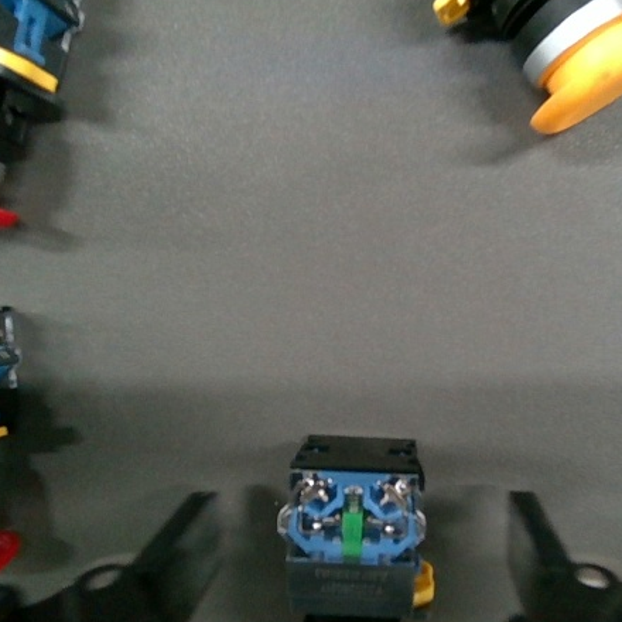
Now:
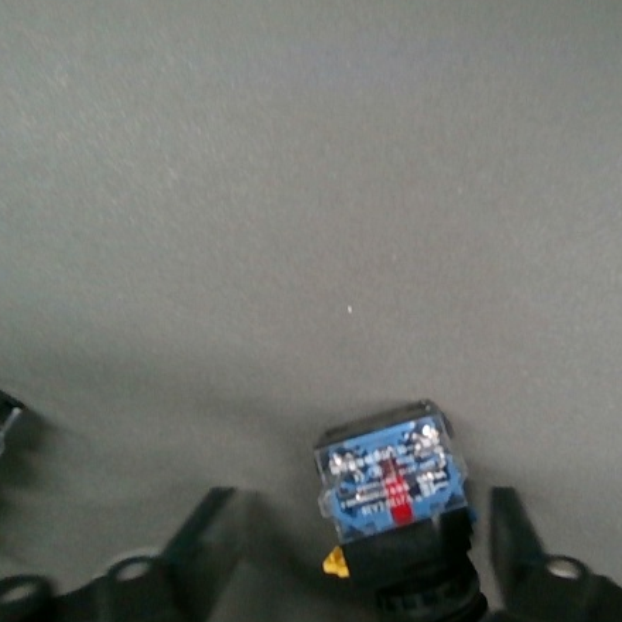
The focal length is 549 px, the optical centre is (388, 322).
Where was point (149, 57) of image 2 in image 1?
out of view
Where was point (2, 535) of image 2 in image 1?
[110, 105]
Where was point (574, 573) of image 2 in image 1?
on the gripper
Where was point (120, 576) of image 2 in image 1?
on the gripper
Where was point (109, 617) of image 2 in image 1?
on the gripper
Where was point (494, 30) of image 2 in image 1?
out of view
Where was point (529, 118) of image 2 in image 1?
out of view
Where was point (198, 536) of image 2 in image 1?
on the gripper
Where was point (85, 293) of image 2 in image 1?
out of view
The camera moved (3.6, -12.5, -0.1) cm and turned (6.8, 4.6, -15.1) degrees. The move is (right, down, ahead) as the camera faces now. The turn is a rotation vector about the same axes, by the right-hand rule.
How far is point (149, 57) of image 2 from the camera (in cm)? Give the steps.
In image 1: out of view, so can't triangulate
Estimated depth: about 15.8 cm
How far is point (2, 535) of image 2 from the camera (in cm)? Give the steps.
In image 1: (110, 105)
Lens distortion: small
Corrected for the turn = (110, 105) rotated by (-6.8, -4.6, 15.1) degrees = (126, 101)
Parallax in y = 101 - 535 = -434 px
Pixels from centre = 101 - 322 = -221 px
Depth = (focal length * move down - pixels from centre * move ahead) / parallax = (549 * (-12.5) - (-221) * (-0.1)) / (-434) = (-6862.5 - 22.1) / (-434) = -6884.6 / (-434) = 15.9 cm
